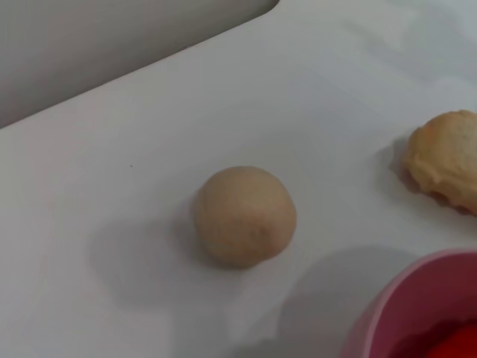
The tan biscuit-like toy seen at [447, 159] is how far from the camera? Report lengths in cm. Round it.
29 cm
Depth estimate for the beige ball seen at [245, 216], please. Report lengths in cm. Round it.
25 cm
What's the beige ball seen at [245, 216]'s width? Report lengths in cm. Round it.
6 cm
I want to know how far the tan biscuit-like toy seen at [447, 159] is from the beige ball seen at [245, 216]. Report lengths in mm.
141 mm
